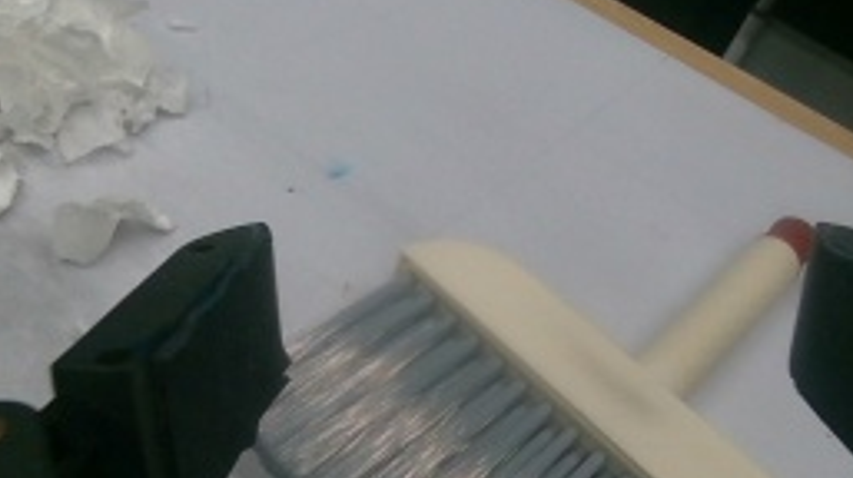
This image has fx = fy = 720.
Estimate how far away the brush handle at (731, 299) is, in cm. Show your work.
True span ≈ 2.0 cm
Edge pixels: (713, 282), (751, 319)
Apparent span = √((751 − 713)² + (319 − 282)²) = 53 px
Depth = focal length × true span / apparent span = 720 × 2.0 / 53 = 27.2 cm
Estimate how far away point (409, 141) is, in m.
0.31
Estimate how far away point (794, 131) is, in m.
0.44
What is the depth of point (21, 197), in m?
0.22
